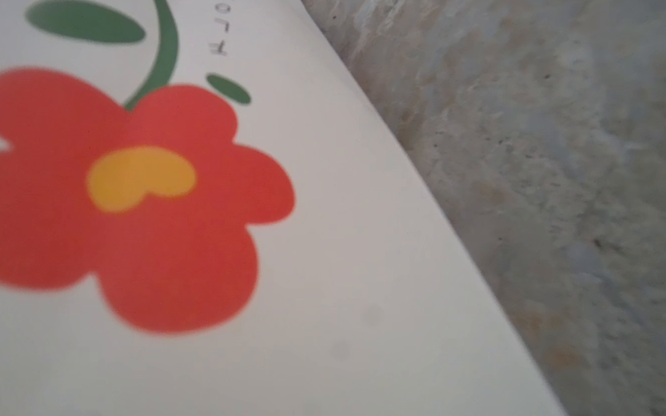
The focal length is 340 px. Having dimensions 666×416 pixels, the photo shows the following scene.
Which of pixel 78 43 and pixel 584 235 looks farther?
pixel 584 235

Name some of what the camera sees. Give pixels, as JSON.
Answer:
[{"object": "red flower", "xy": [121, 189]}]

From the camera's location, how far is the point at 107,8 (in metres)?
0.06

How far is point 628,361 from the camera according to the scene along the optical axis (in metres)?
0.09

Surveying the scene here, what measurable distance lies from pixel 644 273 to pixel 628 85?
0.146 feet

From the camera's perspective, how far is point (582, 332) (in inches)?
3.88

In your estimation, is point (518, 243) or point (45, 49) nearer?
point (45, 49)

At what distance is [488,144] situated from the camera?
120 mm

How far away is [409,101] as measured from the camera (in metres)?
0.14

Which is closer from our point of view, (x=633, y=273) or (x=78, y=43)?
(x=78, y=43)

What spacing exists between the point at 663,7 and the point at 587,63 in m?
0.02

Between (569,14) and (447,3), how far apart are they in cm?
4.0

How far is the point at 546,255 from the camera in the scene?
0.348 ft

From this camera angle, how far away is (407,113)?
14.0 centimetres

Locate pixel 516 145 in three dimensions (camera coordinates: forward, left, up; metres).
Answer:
(0.115, -0.054, 0.017)

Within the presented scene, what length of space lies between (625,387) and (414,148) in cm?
8.4

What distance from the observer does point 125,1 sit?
69 millimetres

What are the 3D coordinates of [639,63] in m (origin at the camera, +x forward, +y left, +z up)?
(0.102, -0.075, 0.034)
